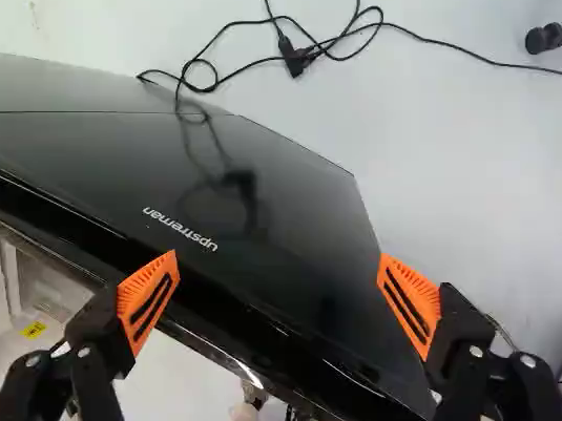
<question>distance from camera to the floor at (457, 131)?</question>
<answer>31.4 inches</answer>
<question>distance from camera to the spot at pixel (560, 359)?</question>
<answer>38.2 inches</answer>
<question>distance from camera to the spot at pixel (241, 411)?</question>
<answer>47.3 inches</answer>
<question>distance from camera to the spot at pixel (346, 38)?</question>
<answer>30.2 inches</answer>
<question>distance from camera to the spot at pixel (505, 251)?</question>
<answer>35.0 inches</answer>
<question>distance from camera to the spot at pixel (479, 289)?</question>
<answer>37.2 inches</answer>
